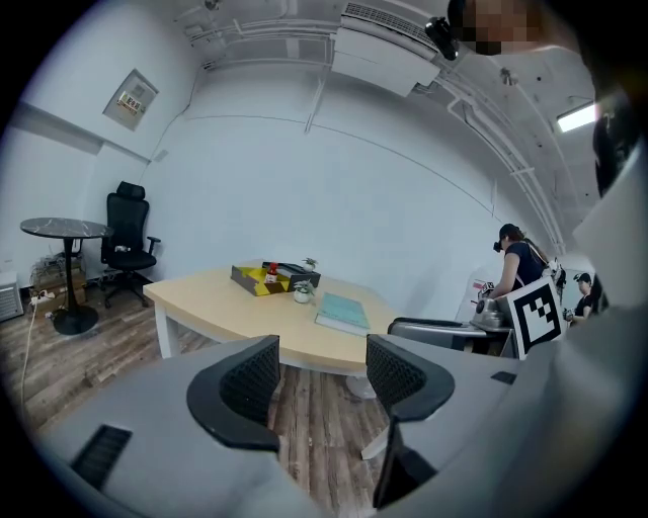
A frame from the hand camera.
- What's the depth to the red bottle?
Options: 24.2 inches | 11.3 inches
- 24.2 inches
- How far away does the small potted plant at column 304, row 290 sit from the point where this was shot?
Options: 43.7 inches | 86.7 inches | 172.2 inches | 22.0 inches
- 22.0 inches
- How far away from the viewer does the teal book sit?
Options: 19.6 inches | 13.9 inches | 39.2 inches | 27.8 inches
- 19.6 inches
